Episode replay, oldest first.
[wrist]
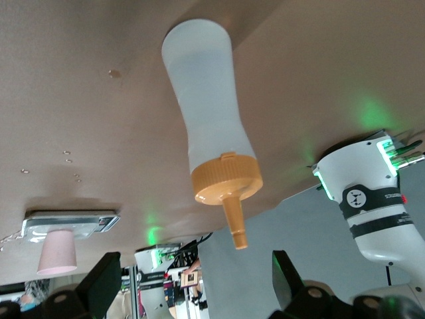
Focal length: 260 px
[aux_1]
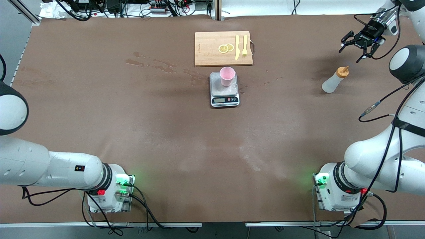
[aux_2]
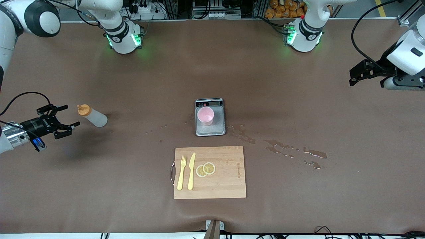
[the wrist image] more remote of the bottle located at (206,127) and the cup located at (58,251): The cup
